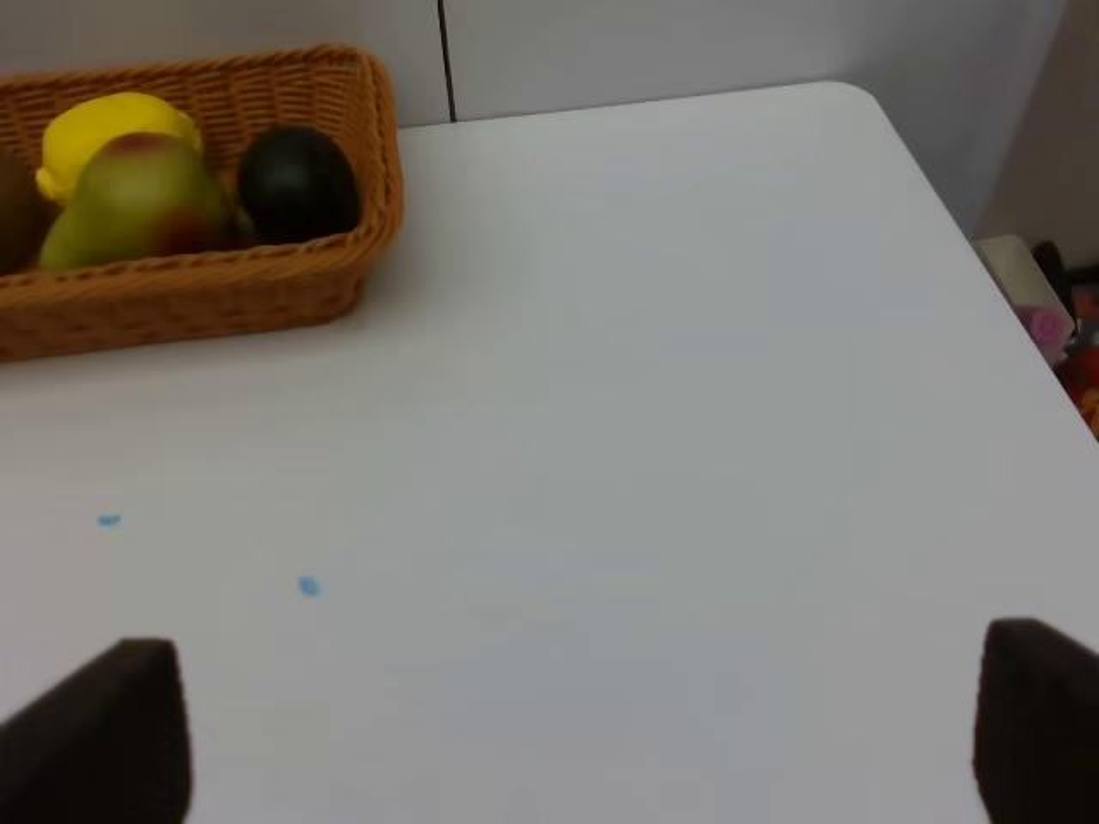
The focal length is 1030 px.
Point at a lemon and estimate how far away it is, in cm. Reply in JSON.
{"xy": [114, 129], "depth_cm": 55.6}
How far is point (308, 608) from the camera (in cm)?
44.2
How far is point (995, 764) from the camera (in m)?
0.115
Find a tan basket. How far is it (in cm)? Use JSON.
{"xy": [224, 290], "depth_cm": 51.0}
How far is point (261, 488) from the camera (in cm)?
48.7
